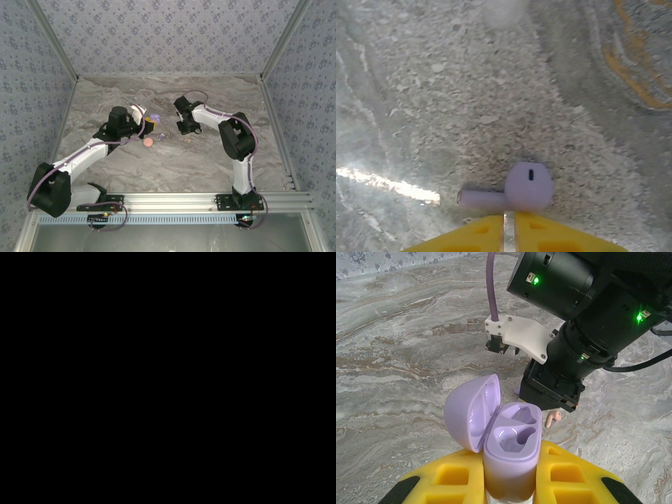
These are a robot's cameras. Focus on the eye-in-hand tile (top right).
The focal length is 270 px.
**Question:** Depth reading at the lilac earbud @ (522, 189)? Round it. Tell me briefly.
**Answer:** 0.09 m from the camera.

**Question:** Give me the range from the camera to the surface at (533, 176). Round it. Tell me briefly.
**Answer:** 0.09 m from the camera.

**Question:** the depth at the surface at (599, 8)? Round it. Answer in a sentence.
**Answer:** The depth is 0.08 m.

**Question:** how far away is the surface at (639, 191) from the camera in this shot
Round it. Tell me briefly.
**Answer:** 0.10 m from the camera.

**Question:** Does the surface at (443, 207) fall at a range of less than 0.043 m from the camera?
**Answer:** No

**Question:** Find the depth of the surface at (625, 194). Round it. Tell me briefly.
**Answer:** Roughly 0.10 m.

